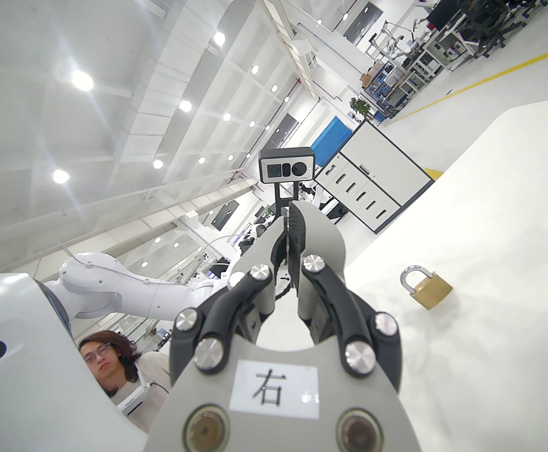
The brass padlock at (x=427, y=288) — real length? Answer in mm.

Roughly 63 millimetres.

how wide would u say the brass padlock at (x=427, y=288) is
Answer in mm.

That'd be about 45 millimetres.

What is the distance between the camera and the brass padlock at (x=427, y=288)? Answer in mm.

Roughly 264 millimetres.

